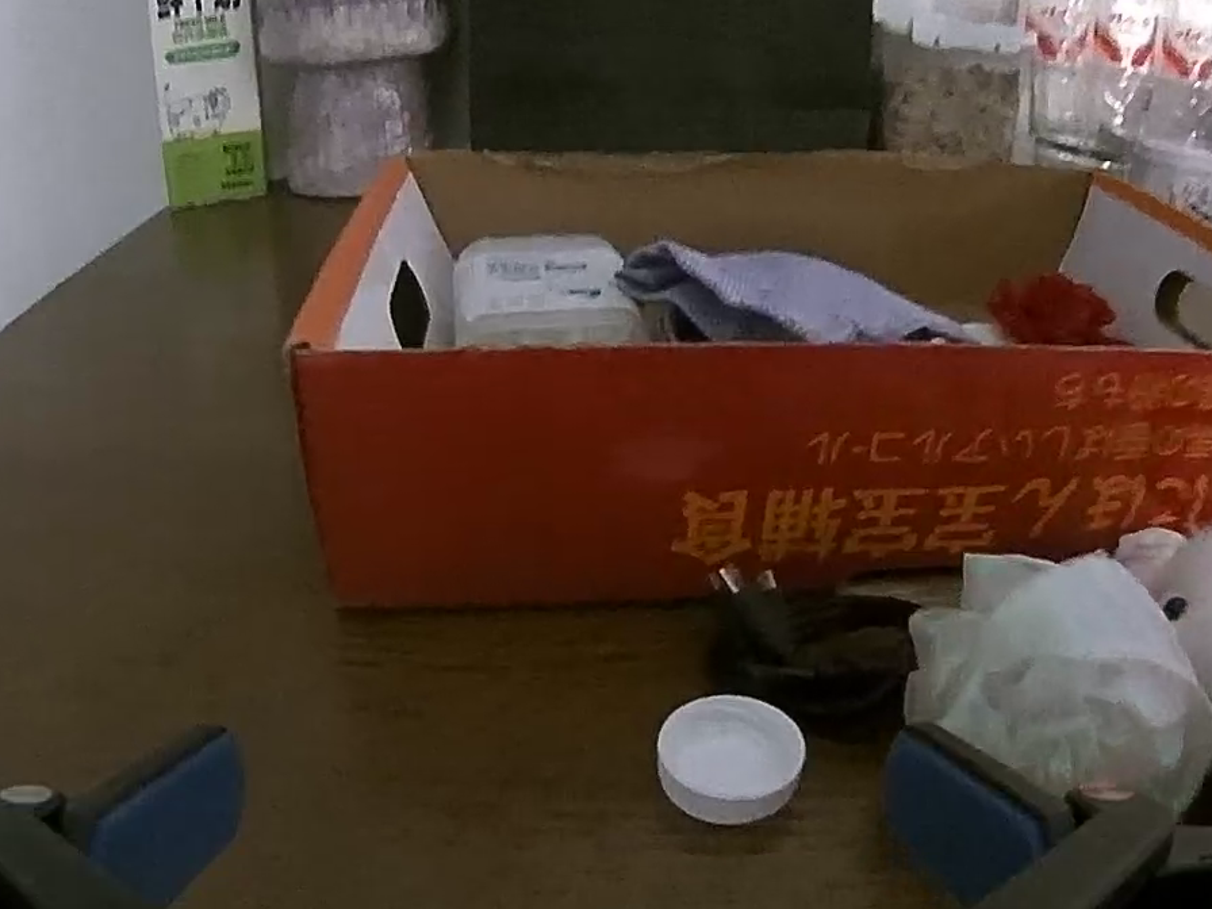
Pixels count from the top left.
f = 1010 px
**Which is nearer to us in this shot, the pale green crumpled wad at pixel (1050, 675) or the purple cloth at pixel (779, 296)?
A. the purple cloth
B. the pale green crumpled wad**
B. the pale green crumpled wad

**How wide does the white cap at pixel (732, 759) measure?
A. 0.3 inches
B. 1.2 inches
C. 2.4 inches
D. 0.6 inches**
B. 1.2 inches

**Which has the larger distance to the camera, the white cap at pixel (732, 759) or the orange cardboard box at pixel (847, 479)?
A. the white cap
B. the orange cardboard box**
B. the orange cardboard box

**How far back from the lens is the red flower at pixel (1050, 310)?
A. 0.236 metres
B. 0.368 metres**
B. 0.368 metres

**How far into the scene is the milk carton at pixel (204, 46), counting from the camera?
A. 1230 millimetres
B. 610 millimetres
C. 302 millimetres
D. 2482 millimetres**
B. 610 millimetres

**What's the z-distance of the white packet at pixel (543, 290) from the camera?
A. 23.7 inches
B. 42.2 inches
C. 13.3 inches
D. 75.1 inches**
C. 13.3 inches

